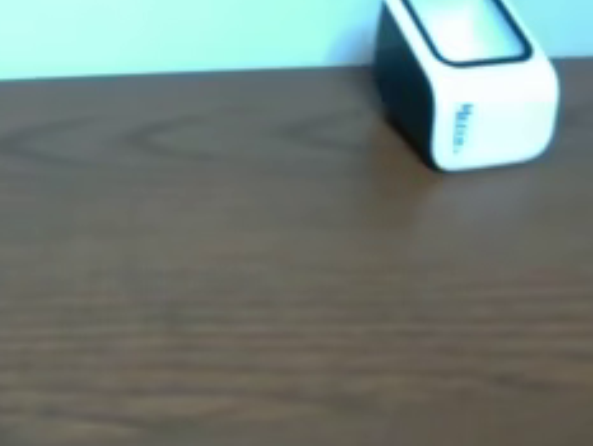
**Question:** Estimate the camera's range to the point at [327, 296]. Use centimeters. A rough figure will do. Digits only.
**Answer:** 44

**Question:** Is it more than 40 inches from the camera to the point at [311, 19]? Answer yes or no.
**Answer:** no

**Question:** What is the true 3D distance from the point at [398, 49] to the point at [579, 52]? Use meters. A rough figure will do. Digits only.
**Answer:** 0.23

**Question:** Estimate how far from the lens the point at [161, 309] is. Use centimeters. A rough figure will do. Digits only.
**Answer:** 42

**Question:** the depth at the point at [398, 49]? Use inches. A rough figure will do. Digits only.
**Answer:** 22

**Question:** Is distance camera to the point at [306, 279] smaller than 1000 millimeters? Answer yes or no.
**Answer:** yes

